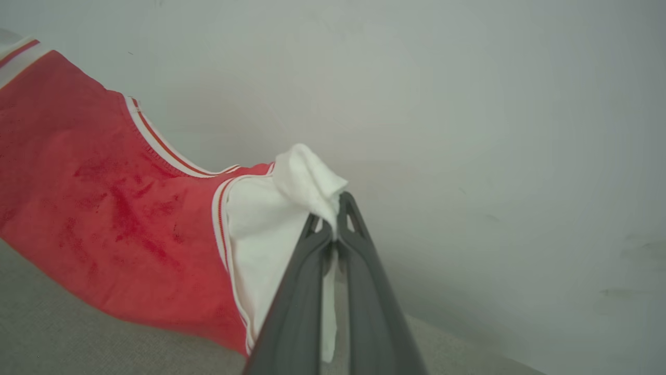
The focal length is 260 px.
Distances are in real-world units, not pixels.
Query: How far do you reckon the spot at 257,104 is from the spot at 90,29?
Result: about 352mm
Query: Taking depth into account, what's the distance between the spot at 373,208 and the spot at 186,124?
Result: about 382mm
Query: The spot at 331,127 vs the spot at 186,124: is the first one nearer the camera?
Result: yes
Query: Please report the distance between the lens and the spot at 90,29.
Result: about 429mm
Query: Tell me how far into the scene the spot at 373,208 sits, measured from the camera.
Result: about 435mm
Query: Is distance camera to the spot at 447,54 smaller than 150mm?
Result: no
Query: Pick the farther one: the spot at 257,104 or the spot at 374,87.
Result: the spot at 257,104
